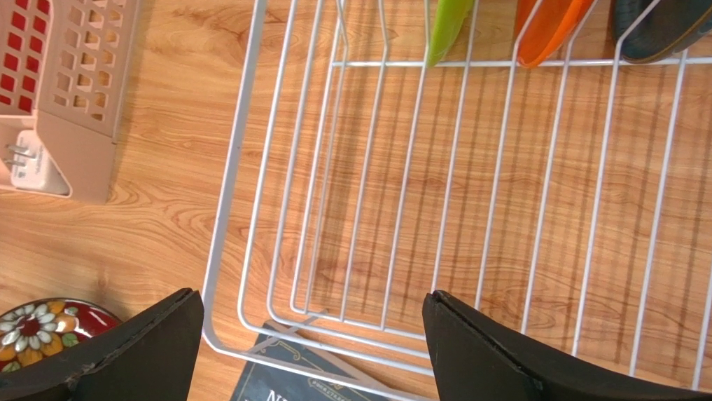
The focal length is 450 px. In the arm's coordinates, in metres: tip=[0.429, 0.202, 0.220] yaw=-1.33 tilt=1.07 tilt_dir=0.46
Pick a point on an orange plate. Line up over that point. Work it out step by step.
Orange plate: pixel (552, 23)
Spot straight below the gripper: (415, 306)
Gap right in the image: about 0.095 m
Gap up in the image: about 0.152 m
Image right, in the arm's axes = (cos(yaw), sin(yaw)) = (cos(-1.33), sin(-1.33)) = (0.238, -0.971)
Image up, in the arm's axes = (-sin(yaw), cos(yaw)) = (0.971, 0.238)
Move = gap right * image right + gap up * image up = 0.095 * (0.238, -0.971) + 0.152 * (0.971, 0.238) = (0.170, -0.056) m
New position = tip + move = (0.429, 0.202) + (0.170, -0.056) = (0.599, 0.146) m
Length of the move = sqrt(0.170^2 + (-0.056)^2) = 0.179 m
Lined up before moving (within 0.02 m)? 0.179 >= 0.02, so no
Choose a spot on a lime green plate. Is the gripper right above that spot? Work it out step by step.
Lime green plate: pixel (449, 23)
Spot straight below the gripper: (415, 306)
Gap right in the image: about 0.041 m
Gap up in the image: about 0.169 m
Image right, in the arm's axes = (cos(yaw), sin(yaw)) = (cos(-1.33), sin(-1.33)) = (0.238, -0.971)
Image up, in the arm's axes = (-sin(yaw), cos(yaw)) = (0.971, 0.238)
Move = gap right * image right + gap up * image up = 0.041 * (0.238, -0.971) + 0.169 * (0.971, 0.238) = (0.174, 0.000) m
New position = tip + move = (0.429, 0.202) + (0.174, 0.000) = (0.603, 0.202) m
Length of the move = sqrt(0.174^2 + 0.000^2) = 0.174 m
Lined up (within 0.02 m)? 0.174 >= 0.02, so no
